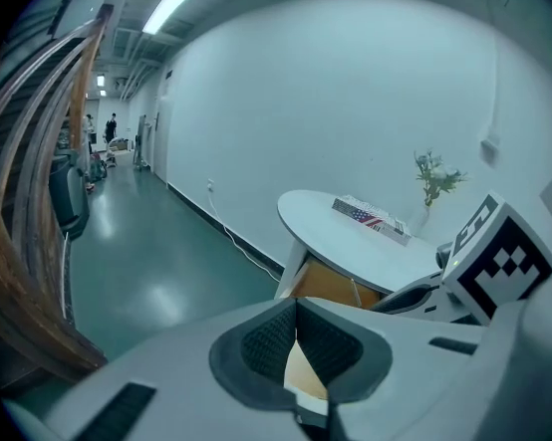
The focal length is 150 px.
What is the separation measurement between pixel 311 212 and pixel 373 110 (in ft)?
2.137

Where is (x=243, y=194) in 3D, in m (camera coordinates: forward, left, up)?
(1.156, 0.252, 0.201)

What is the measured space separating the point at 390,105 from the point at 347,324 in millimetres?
886

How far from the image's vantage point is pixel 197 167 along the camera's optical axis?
1.466 metres

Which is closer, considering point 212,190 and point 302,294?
point 302,294

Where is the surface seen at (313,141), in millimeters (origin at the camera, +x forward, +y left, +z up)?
(758, -198, 436)

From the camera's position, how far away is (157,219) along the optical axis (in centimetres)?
139.4

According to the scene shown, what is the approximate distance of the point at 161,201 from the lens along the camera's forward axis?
5.642ft

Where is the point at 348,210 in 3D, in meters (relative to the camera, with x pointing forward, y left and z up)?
(0.426, -0.219, 0.032)

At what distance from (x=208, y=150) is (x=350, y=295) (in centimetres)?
152.7

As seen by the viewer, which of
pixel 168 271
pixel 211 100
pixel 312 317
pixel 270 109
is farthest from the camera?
pixel 211 100

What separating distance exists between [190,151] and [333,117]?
59.21 inches

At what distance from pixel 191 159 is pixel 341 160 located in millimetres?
1541

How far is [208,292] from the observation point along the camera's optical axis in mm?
895

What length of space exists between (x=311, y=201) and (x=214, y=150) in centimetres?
117.1

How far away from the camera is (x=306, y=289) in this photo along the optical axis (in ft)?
1.452

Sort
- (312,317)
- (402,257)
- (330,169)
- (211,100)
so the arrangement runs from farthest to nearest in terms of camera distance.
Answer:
(211,100), (330,169), (402,257), (312,317)

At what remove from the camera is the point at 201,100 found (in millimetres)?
1232

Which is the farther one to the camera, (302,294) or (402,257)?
(302,294)

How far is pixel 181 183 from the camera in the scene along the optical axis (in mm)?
1766

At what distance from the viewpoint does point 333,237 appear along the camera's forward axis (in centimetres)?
28.7

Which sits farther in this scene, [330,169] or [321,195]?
[330,169]

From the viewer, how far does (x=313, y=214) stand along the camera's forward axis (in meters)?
0.372
